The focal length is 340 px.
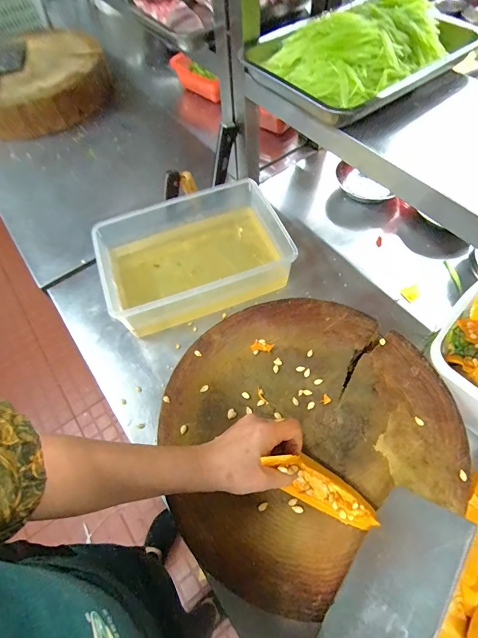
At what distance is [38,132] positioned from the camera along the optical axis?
101.1cm

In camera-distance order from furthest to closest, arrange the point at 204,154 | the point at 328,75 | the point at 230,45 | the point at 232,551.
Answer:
the point at 204,154
the point at 230,45
the point at 328,75
the point at 232,551

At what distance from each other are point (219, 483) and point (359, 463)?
0.193 m

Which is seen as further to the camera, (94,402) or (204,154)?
(94,402)

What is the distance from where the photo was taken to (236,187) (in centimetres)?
72.0

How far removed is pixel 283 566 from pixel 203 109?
115.7cm

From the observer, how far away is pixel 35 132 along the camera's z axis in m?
1.013

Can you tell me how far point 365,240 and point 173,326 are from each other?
462 millimetres

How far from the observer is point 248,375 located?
1.628 ft

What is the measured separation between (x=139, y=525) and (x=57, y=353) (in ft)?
3.075

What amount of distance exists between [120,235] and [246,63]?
39.5 centimetres

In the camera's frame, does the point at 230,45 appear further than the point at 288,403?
Yes

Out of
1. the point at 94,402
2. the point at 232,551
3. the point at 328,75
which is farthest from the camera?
the point at 94,402

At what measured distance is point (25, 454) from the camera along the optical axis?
0.970 feet

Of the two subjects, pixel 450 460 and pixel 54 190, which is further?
pixel 54 190

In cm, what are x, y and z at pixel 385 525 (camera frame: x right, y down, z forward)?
(15.4, 21.7, 35.3)

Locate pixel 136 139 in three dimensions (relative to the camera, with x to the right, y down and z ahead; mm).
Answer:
(-299, -526, 988)

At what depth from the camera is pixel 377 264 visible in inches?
28.14

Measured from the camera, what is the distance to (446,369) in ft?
1.623

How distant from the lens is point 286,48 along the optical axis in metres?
0.575

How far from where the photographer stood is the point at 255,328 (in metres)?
0.533

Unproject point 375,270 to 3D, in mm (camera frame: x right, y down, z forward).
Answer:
(287, -103, 709)

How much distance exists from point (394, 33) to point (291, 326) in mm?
476
